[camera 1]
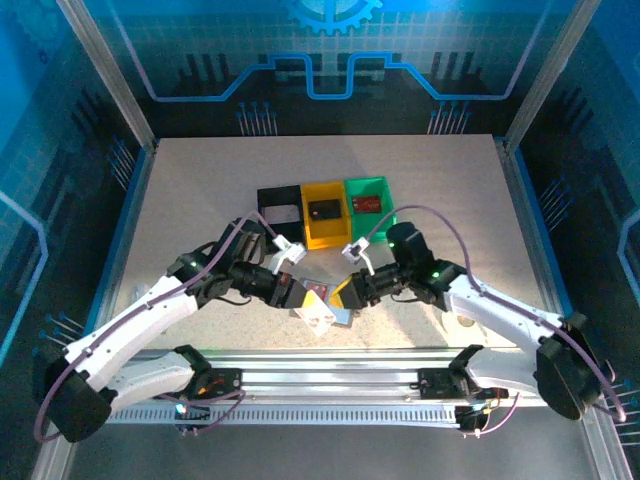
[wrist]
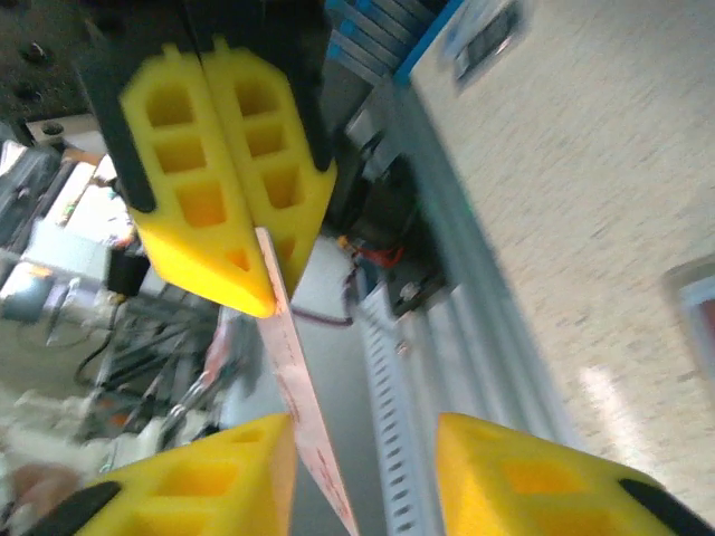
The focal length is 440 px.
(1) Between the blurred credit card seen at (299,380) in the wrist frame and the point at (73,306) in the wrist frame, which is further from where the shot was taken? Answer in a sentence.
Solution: Checking the point at (73,306) in the wrist frame against the blurred credit card seen at (299,380) in the wrist frame, the farther from the camera turns out to be the point at (73,306) in the wrist frame.
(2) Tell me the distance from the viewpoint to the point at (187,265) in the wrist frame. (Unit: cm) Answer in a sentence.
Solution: From the lens, the point at (187,265) in the wrist frame is about 10.1 cm away.
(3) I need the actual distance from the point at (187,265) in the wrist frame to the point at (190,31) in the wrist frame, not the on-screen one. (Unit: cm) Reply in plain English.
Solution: Straight-line distance, the point at (187,265) in the wrist frame to the point at (190,31) in the wrist frame: 5.6 cm.
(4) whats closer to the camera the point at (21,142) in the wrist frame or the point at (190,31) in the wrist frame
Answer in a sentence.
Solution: Of the two, the point at (21,142) in the wrist frame and the point at (190,31) in the wrist frame, the one nearest the camera is the point at (190,31) in the wrist frame.
